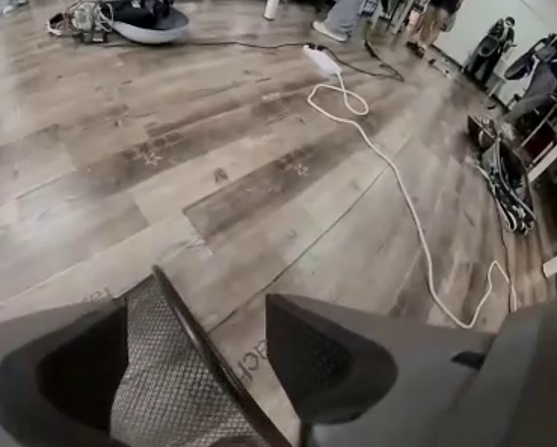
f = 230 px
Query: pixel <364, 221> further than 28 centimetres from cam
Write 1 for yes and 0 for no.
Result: 1
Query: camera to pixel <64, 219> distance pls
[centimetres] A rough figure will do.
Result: 29 centimetres
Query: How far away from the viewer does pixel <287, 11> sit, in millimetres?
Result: 1532 millimetres
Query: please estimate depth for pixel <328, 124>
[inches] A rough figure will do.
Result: 28 inches
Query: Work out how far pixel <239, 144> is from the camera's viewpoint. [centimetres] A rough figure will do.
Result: 53 centimetres
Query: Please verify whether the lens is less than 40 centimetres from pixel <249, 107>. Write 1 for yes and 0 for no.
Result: 0
